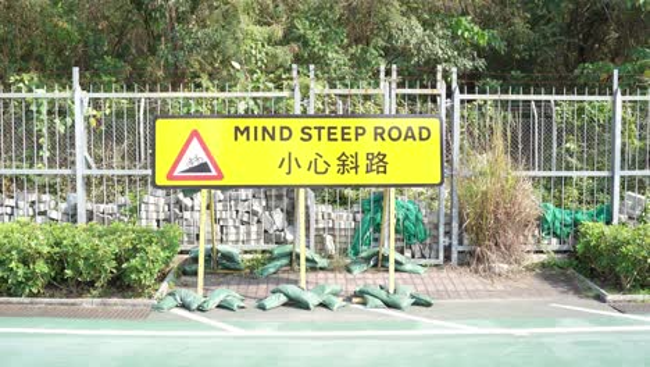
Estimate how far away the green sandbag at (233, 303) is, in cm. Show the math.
Opposite edges: (220, 300), (245, 307)
Real size ~ 24.7 cm
Size in the image = sqrt((245 - 220)**2 + (307 - 300)**2) = 26 px
Focal length ~ 810 px
Depth = focal length * real size / size in the image = 810 * 24.7 / 26 = 769.5 cm
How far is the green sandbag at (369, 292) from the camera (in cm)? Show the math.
Opposite edges: (356, 289), (388, 299)
Real size ~ 33.9 cm
Size in the image = sqrt((388 - 356)**2 + (299 - 289)**2) = 34 px
Depth = focal length * real size / size in the image = 810 * 33.9 / 34 = 807.6 cm
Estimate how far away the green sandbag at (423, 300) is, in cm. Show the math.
Opposite edges: (411, 298), (433, 301)
Real size ~ 22.1 cm
Size in the image = sqrt((433 - 411)**2 + (301 - 298)**2) = 22 px
Depth = focal length * real size / size in the image = 810 * 22.1 / 22 = 813.7 cm
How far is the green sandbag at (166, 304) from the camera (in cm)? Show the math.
Opposite edges: (153, 308), (175, 297)
Real size ~ 24.3 cm
Size in the image = sqrt((175 - 153)**2 + (308 - 297)**2) = 25 px
Depth = focal length * real size / size in the image = 810 * 24.3 / 25 = 787.3 cm
